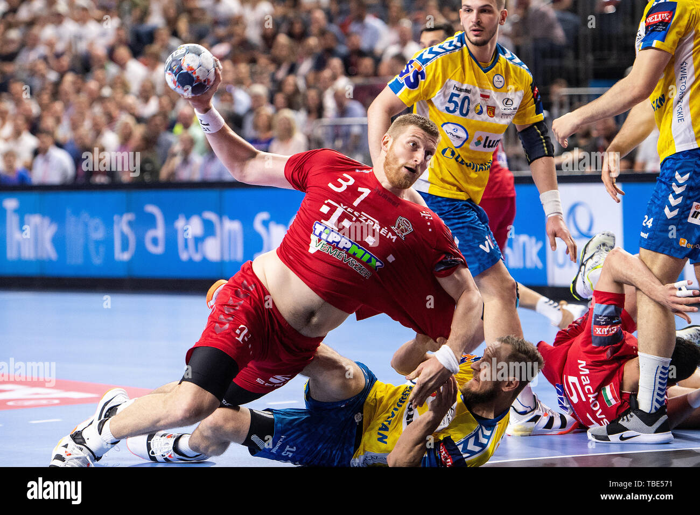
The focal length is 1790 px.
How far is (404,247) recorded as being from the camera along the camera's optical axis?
825cm

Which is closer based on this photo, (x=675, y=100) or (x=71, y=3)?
(x=675, y=100)

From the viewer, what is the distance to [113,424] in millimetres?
8125

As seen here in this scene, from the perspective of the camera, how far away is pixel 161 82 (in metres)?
30.4

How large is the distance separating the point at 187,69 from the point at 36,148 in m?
23.0

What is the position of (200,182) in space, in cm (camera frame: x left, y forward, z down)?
(211, 2516, -105)

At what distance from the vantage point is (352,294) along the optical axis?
27.2 feet

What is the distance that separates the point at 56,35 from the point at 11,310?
530 inches

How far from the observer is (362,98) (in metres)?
25.6

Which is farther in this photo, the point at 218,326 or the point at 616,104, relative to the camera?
the point at 616,104

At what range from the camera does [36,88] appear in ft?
112

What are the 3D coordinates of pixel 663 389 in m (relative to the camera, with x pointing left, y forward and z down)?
(-1.71, 9.79, 0.72)

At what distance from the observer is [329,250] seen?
27.1ft

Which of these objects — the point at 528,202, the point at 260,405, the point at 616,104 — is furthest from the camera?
the point at 528,202

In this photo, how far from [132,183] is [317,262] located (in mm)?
18015

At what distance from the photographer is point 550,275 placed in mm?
21125

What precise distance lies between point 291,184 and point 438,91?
235 centimetres

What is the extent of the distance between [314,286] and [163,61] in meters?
23.6

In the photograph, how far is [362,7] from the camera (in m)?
28.6

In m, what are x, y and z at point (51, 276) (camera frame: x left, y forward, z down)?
(4.63, 27.73, 0.30)

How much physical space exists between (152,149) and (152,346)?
11.5 meters

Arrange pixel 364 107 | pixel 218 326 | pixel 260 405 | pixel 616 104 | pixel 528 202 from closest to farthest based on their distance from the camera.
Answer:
pixel 218 326 < pixel 616 104 < pixel 260 405 < pixel 528 202 < pixel 364 107

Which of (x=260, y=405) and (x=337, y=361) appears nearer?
(x=337, y=361)
